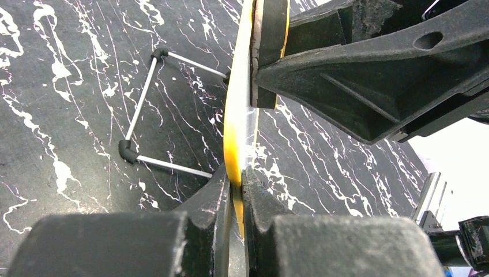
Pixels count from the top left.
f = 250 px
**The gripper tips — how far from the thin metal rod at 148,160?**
0.144 m

